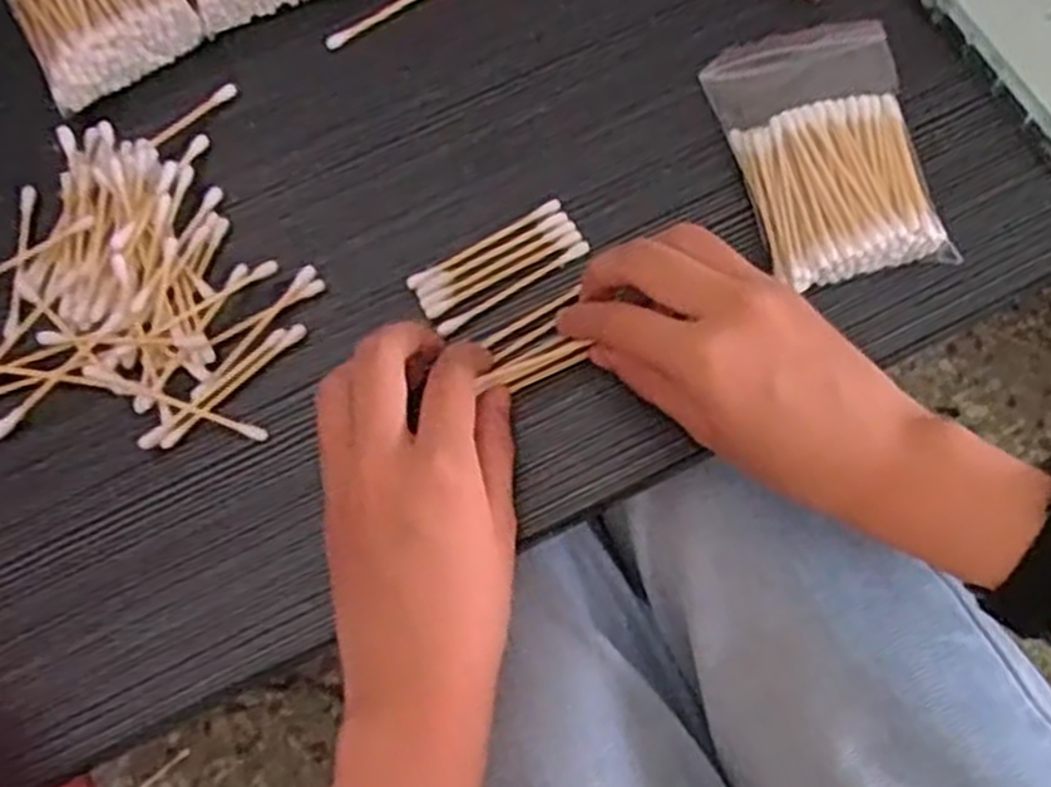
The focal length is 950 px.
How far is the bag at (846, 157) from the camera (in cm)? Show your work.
Edges: (784, 34), (867, 275)
Real span ~ 10.3 cm
Span in pixels = sqrt((867 - 784)**2 + (275 - 34)**2) = 255 px
Distance = focal length * real span / span in pixels = 950 * 10.3 / 255 = 38.4 cm
